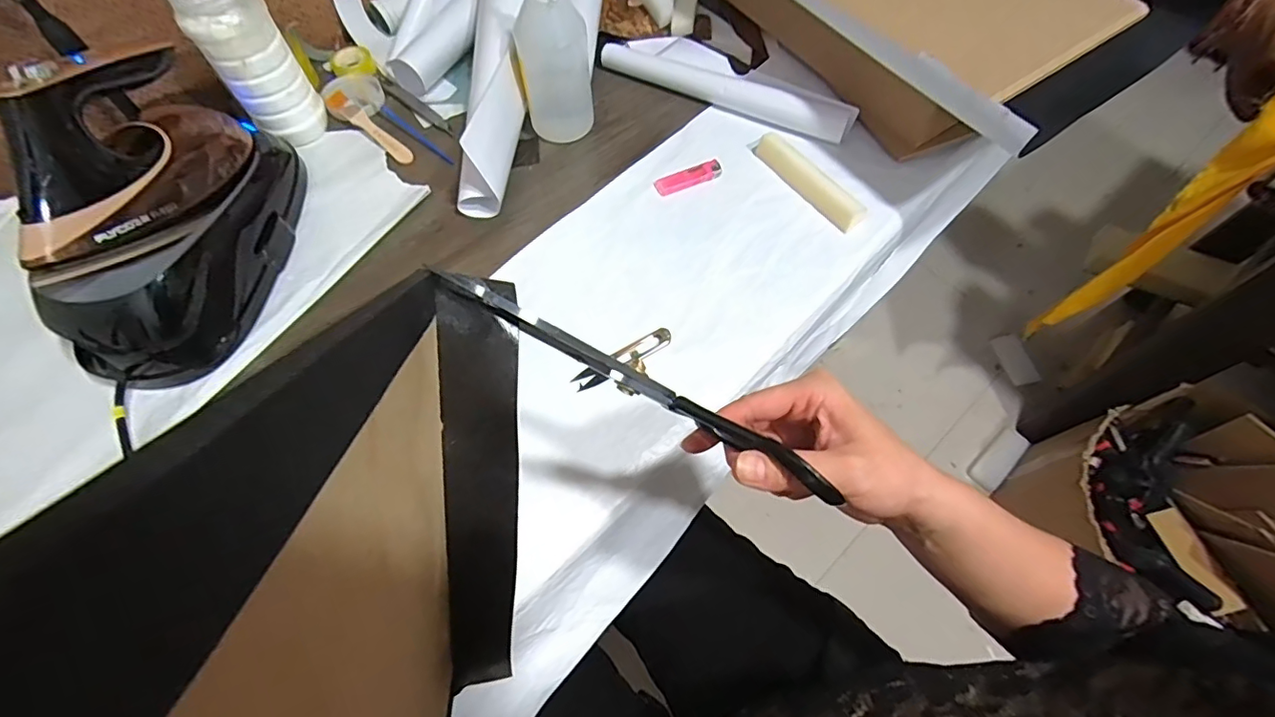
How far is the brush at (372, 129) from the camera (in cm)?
65.0
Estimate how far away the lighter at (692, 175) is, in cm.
62.0
